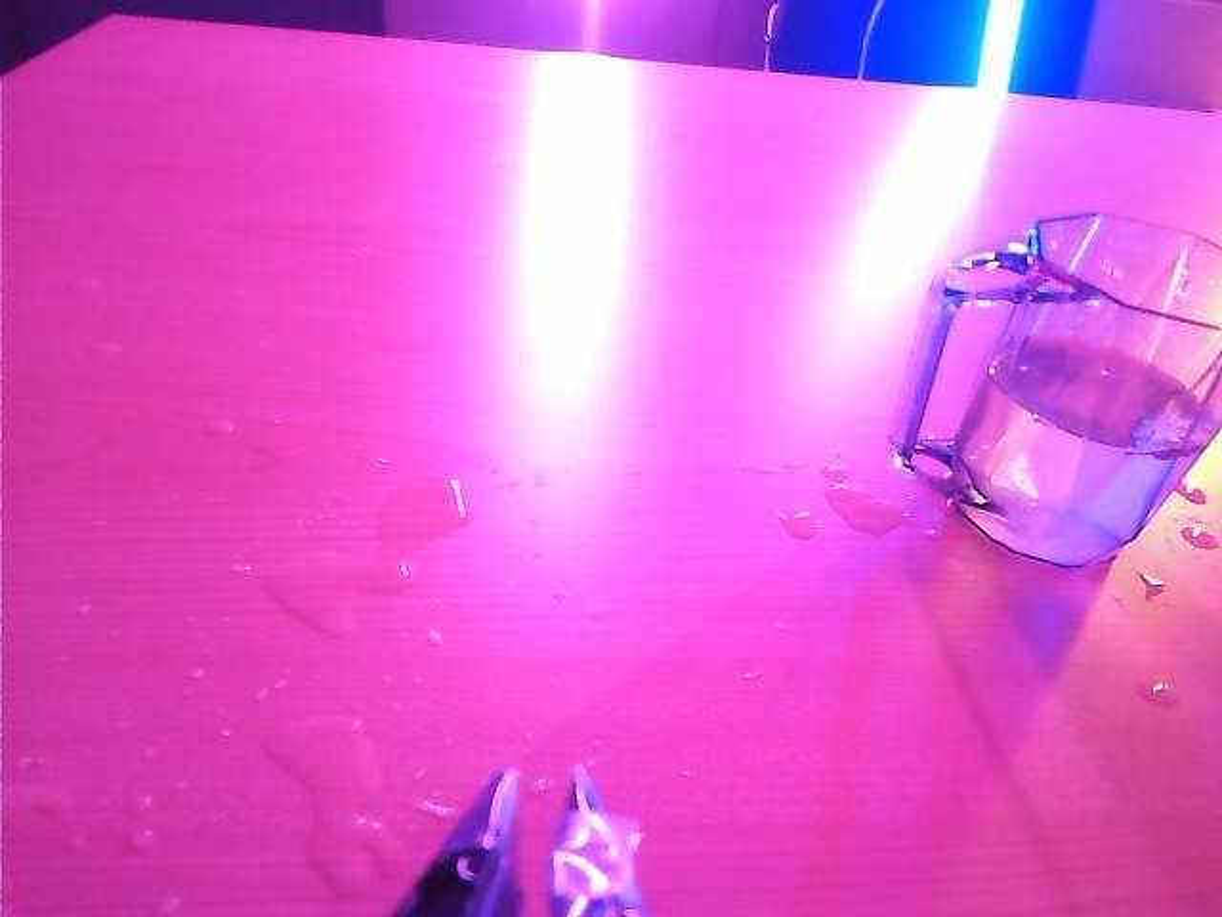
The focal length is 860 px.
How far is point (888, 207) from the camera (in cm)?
58.2
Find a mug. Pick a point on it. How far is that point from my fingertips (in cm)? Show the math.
Where the fingertips would meet: pixel (542, 808), depth ≈ 9.5 cm
Mug: pixel (1062, 400), depth ≈ 27.1 cm
Forward = object depth - fingertip depth = 27.1 - 9.5 = 17.6 cm
Right of the fingertips ≈ 14.5 cm
Down from the fingertips ≈ -5.7 cm
Total distance = √(forward² + right² + down²) = √(17.6² + 14.5² + (-5.7)²) = 23.5 cm
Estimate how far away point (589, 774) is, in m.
0.229
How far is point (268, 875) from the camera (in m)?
0.200
